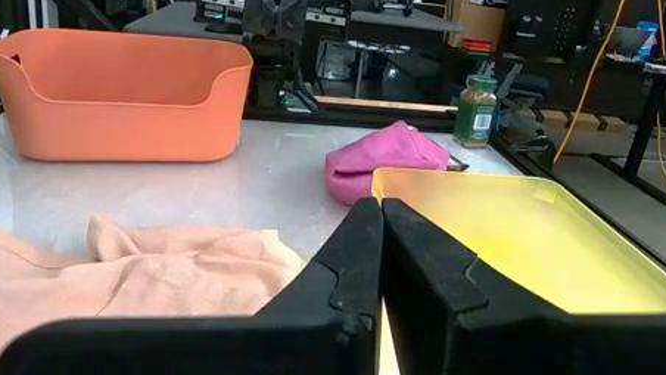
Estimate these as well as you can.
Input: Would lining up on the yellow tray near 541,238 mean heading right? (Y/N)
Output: Y
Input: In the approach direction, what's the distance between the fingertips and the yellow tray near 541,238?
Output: Approximately 30.5 cm.
